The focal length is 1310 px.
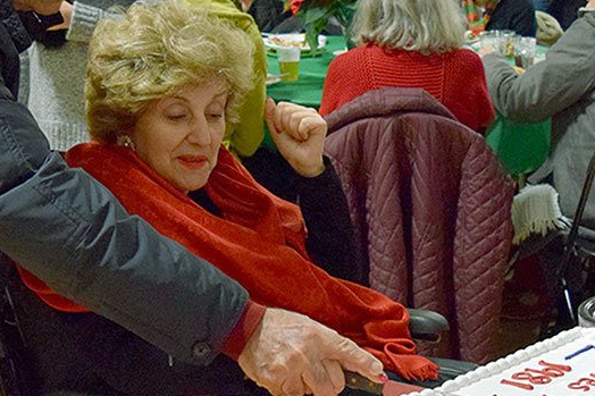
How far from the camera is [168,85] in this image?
6.34 ft

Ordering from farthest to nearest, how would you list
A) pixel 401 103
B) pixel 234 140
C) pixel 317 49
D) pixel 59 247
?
pixel 317 49 > pixel 401 103 > pixel 234 140 > pixel 59 247

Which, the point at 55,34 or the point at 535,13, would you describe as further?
the point at 535,13

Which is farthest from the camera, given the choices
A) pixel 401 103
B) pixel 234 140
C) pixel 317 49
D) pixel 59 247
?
pixel 317 49

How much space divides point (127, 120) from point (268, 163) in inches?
25.5

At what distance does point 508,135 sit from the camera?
3961 millimetres

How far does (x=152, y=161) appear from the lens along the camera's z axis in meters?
1.99

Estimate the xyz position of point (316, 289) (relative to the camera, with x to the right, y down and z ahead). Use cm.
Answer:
(3, 15, 207)

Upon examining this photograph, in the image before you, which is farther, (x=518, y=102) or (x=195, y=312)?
(x=518, y=102)

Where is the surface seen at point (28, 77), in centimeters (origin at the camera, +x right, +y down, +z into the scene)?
(-74, -33, 359)

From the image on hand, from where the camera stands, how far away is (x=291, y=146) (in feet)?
7.36

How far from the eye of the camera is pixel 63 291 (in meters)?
1.48

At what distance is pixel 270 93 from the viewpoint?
403cm

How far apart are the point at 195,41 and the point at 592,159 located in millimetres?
1692

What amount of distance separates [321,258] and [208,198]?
31cm

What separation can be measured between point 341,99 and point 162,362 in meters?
1.83

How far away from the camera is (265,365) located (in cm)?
151

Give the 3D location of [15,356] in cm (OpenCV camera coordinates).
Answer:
(-40, 23, 184)

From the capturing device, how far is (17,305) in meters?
1.81

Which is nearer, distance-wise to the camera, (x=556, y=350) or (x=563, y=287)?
(x=556, y=350)

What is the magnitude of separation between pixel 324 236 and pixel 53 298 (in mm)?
677

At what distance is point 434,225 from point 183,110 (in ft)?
4.67

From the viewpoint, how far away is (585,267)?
12.2 feet
